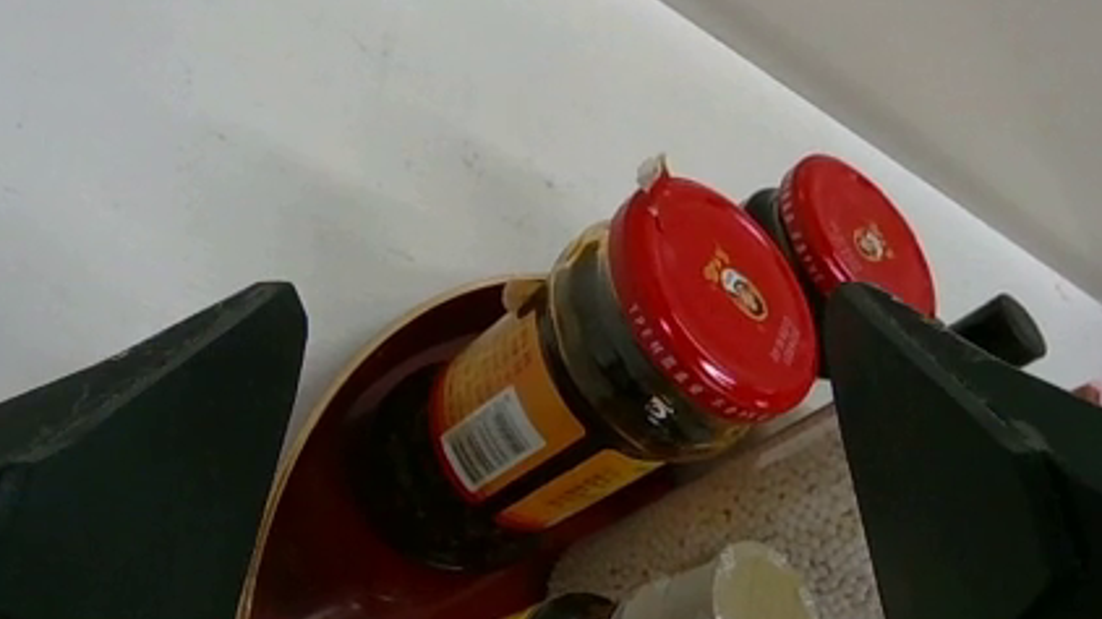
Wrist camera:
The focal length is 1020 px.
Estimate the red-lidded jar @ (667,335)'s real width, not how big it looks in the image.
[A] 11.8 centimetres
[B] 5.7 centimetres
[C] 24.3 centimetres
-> B
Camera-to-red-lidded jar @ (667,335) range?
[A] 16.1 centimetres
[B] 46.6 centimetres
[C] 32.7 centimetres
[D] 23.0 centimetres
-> D
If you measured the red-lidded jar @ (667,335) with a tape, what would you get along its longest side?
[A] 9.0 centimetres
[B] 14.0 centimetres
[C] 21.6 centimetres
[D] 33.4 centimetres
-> B
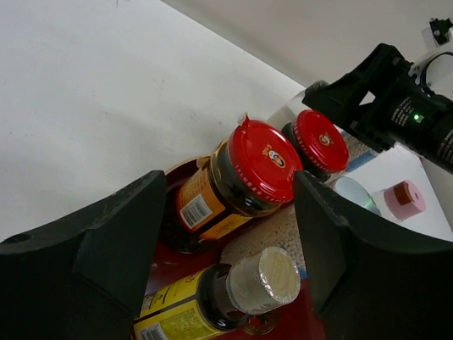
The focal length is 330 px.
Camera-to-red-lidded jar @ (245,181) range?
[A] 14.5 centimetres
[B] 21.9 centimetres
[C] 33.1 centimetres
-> B
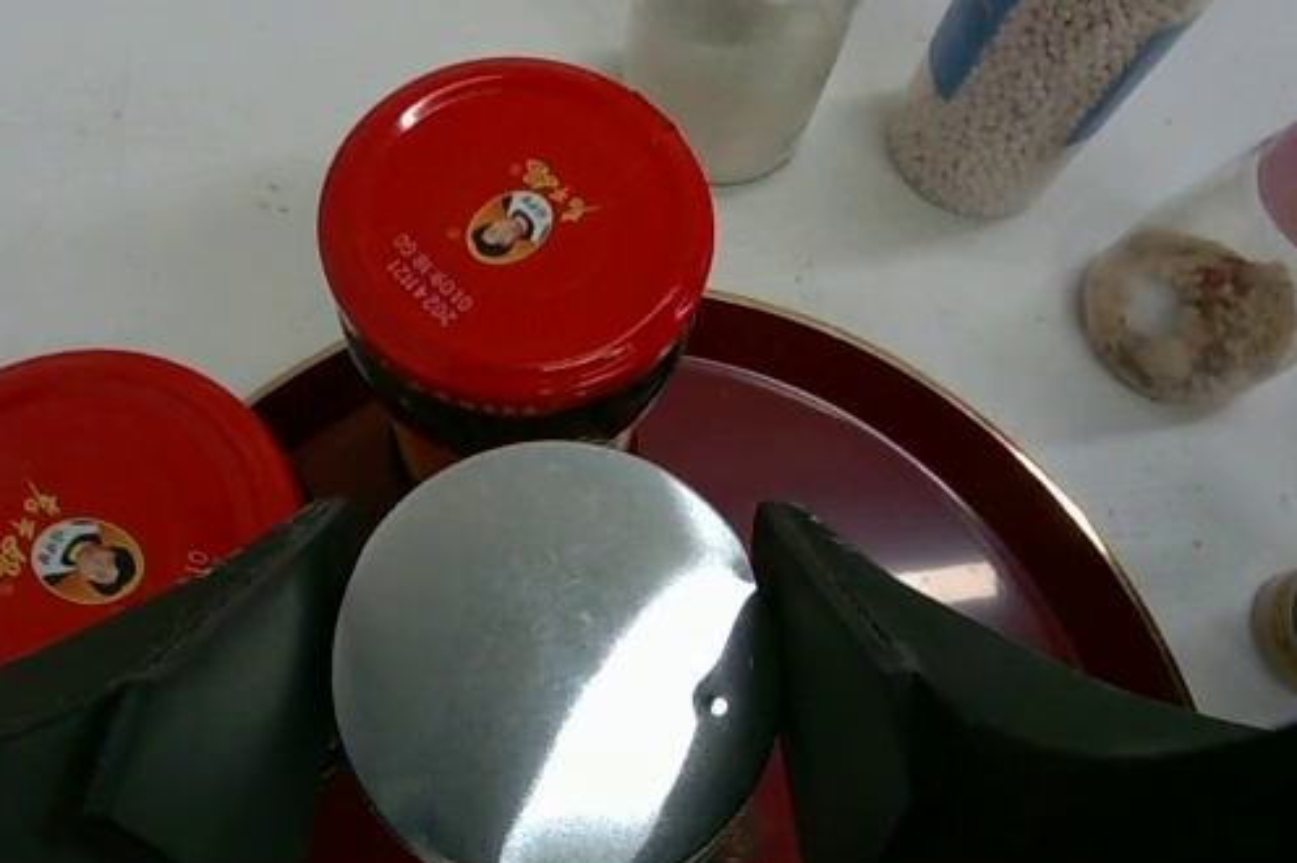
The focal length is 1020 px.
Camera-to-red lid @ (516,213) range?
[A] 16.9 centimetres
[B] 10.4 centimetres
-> A
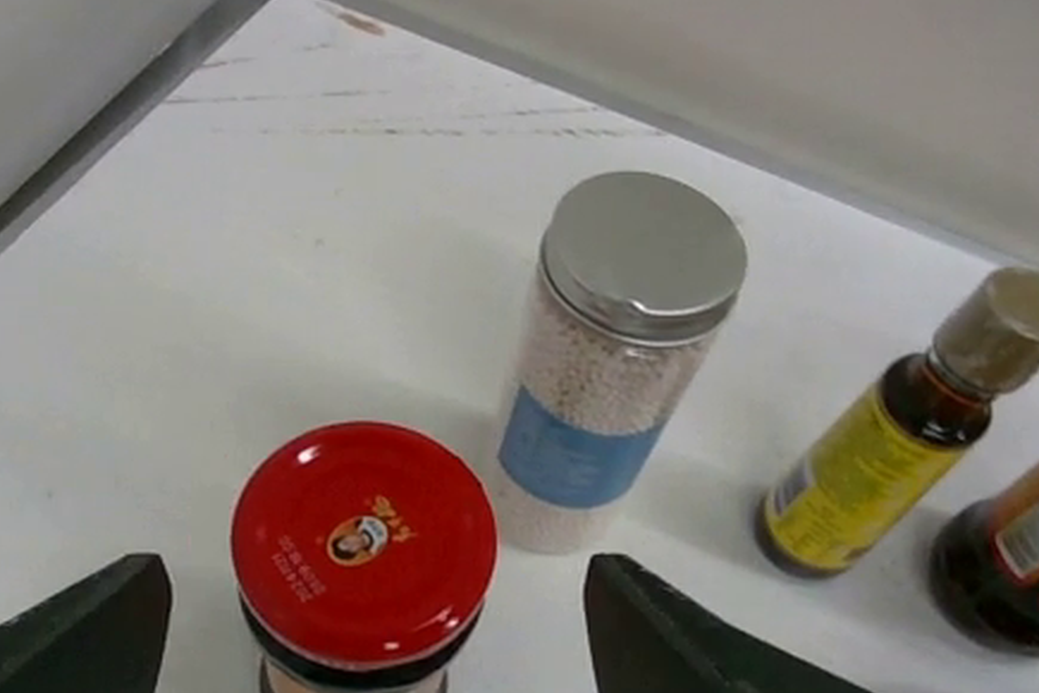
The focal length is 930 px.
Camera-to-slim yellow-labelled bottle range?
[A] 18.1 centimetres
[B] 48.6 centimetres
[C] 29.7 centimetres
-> C
